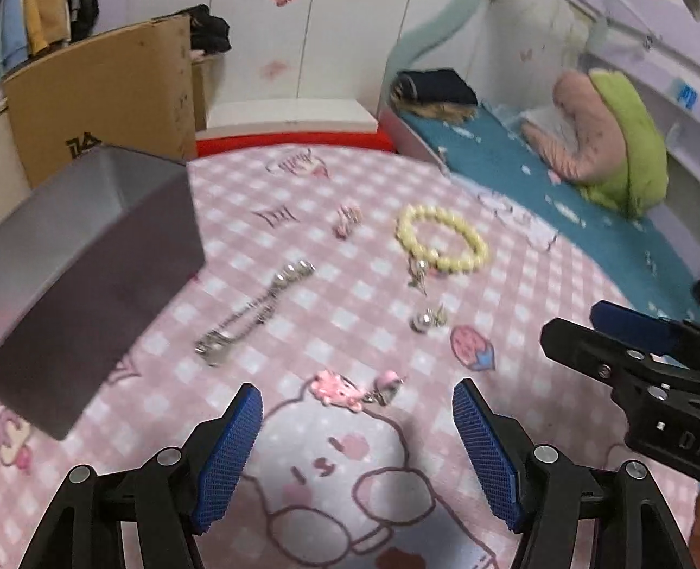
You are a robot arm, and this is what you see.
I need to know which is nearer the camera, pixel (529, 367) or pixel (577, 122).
pixel (529, 367)
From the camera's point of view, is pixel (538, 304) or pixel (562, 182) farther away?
pixel (562, 182)
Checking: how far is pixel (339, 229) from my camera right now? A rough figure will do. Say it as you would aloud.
twenty-three centimetres
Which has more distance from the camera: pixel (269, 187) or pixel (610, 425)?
pixel (269, 187)
